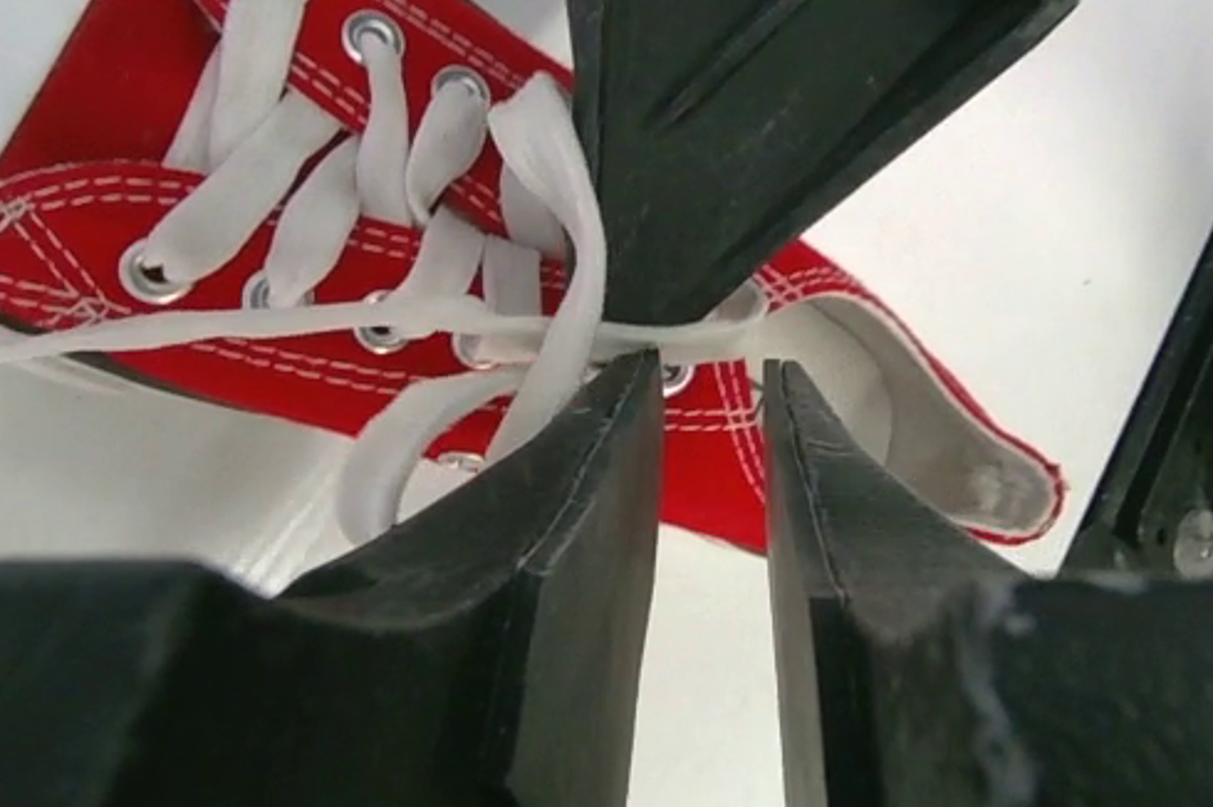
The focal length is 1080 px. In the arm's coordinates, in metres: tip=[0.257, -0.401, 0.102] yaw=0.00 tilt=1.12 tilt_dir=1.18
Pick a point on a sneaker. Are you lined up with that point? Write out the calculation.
Sneaker: at (142, 137)
Spot straight below the gripper: (450, 366)
Offset right in the image ~ -0.065 m
Offset up in the image ~ 0.033 m
Image right, in the arm's axes = (cos(yaw), sin(yaw)) = (cos(0.00), sin(0.00)) = (1.000, 0.000)
Image up, in the arm's axes = (-sin(yaw), cos(yaw)) = (0.000, 1.000)
Move = offset right * image right + offset up * image up = -0.065 * (1.000, 0.000) + 0.033 * (0.000, 1.000) = (-0.065, 0.033) m
New position = tip + move = (0.257, -0.401) + (-0.065, 0.033) = (0.192, -0.368) m
Length of the move = sqrt((-0.065)**2 + 0.033**2) = 0.073 m
Lined up (within 0.02 m)? 0.073 >= 0.02, so no
